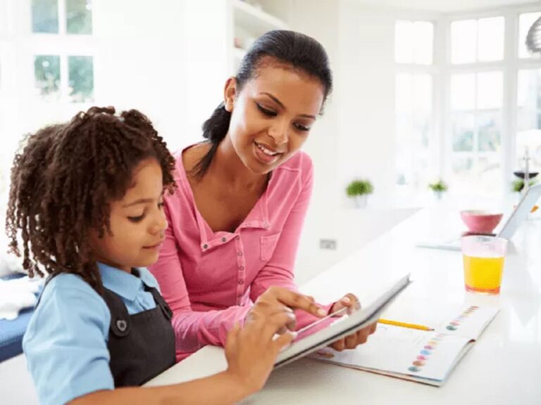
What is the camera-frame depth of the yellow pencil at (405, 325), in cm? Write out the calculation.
Edges: (378, 320), (434, 329)
Physical span across the line of sight ~ 11.2 cm
Apparent span = sqrt((434 - 378)**2 + (329 - 320)**2) = 57 px
Focal length ~ 540 px
Distance = focal length * physical span / apparent span = 540 * 11.2 / 57 = 106.1 cm
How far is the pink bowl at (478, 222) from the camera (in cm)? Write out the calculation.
Edges: (460, 215), (502, 216)
Physical span across the line of sight ~ 14.4 cm
Apparent span = sqrt((502 - 460)**2 + (216 - 215)**2) = 42 px
Distance = focal length * physical span / apparent span = 540 * 14.4 / 42 = 185.1 cm
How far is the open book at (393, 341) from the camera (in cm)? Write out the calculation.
Edges: (311, 357), (487, 325)
Physical span across the line of sight ~ 30.7 cm
Apparent span = sqrt((487 - 311)**2 + (357 - 325)**2) = 179 px
Distance = focal length * physical span / apparent span = 540 * 30.7 / 179 = 92.6 cm
